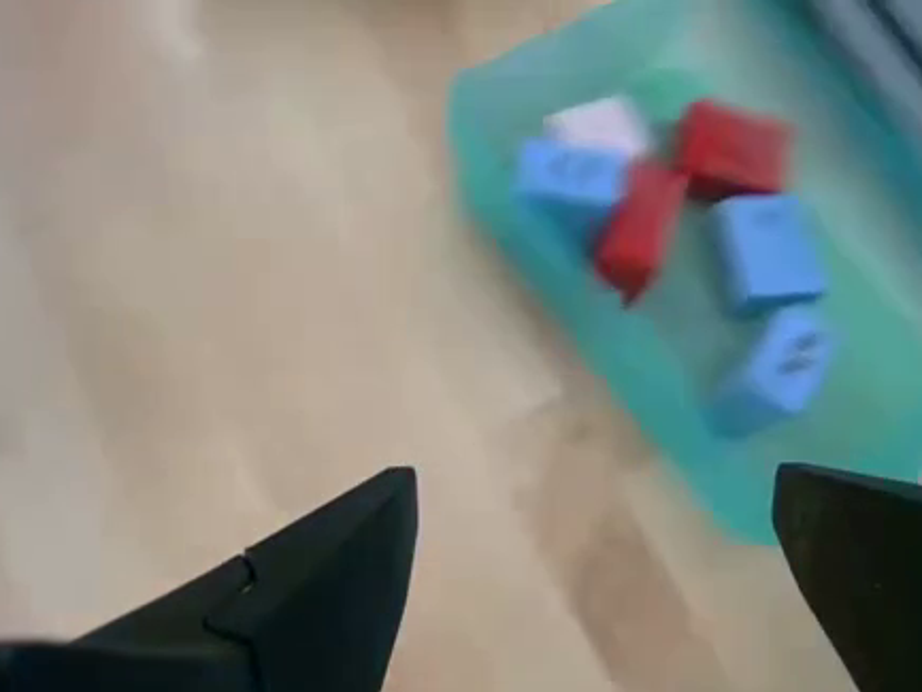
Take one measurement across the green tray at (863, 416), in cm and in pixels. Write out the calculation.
Physical size: about 19.7 cm
Edges: (585, 359), (893, 109)
Apparent size = sqrt((893 - 585)^2 + (359 - 109)^2) = 397 px
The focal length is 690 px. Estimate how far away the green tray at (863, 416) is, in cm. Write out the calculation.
Distance from the camera = focal length * physical size / apparent size = 690 * 19.7 / 397 = 34.2 cm
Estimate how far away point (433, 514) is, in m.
0.305
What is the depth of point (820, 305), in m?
0.376
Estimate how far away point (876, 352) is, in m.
0.373
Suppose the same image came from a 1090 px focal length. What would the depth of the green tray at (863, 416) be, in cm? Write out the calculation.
Distance from the camera = focal length * physical size / apparent size = 1090 * 19.7 / 397 = 54.1 cm
